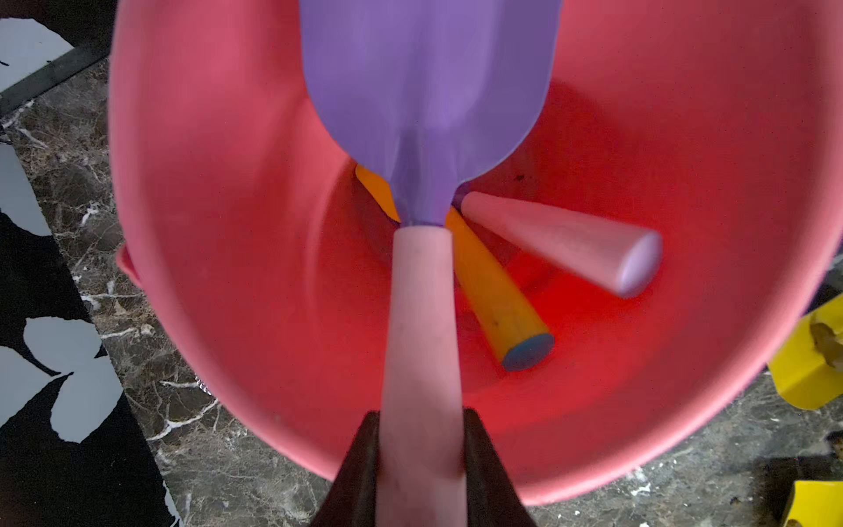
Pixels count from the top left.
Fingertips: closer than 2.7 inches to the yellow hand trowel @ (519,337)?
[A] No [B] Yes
B
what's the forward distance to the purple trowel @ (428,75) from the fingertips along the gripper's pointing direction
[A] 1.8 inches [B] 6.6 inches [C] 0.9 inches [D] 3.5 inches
A
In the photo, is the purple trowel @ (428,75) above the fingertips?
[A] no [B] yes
B
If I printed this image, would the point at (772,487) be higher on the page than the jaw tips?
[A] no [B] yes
A
